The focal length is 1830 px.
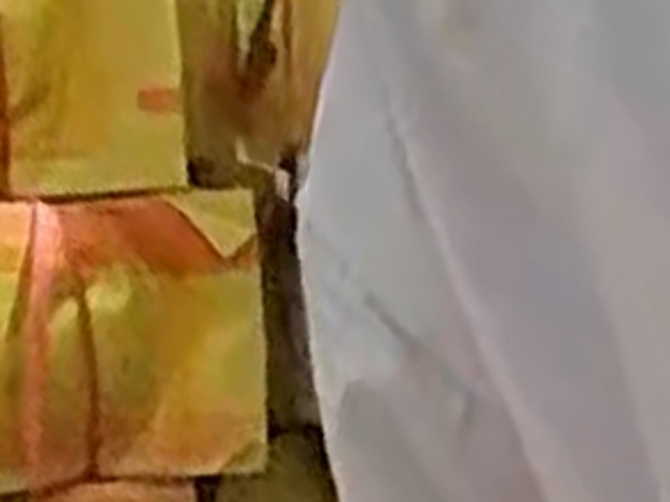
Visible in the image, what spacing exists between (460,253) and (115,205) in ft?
2.158

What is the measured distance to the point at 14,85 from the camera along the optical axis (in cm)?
96.3

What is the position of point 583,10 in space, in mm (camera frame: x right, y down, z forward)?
(38, -37, 286)

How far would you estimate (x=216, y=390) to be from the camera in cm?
95.8

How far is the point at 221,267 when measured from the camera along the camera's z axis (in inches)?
38.13

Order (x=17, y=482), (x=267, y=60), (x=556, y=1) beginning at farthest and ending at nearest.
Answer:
(x=267, y=60)
(x=17, y=482)
(x=556, y=1)

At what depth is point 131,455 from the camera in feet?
3.169

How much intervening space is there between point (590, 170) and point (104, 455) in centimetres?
69.7

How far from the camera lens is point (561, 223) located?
301mm

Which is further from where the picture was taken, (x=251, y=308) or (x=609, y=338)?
(x=251, y=308)

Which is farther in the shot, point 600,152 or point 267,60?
point 267,60

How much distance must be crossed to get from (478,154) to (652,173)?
36mm

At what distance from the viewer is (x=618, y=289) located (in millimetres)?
294

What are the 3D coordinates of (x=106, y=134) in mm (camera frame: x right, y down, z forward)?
(-119, -61, 956)

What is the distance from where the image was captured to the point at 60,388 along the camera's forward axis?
948mm

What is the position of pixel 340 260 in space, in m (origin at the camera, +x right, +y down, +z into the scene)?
(0.001, 0.002, 0.339)

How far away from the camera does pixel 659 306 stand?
28.8 centimetres

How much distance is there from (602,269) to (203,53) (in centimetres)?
73.0

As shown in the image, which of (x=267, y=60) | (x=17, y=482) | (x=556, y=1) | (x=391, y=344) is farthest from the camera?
(x=267, y=60)

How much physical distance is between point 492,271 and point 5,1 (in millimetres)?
677

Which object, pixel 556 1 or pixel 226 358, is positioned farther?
pixel 226 358

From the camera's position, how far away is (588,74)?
0.948 feet

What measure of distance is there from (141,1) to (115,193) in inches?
4.03
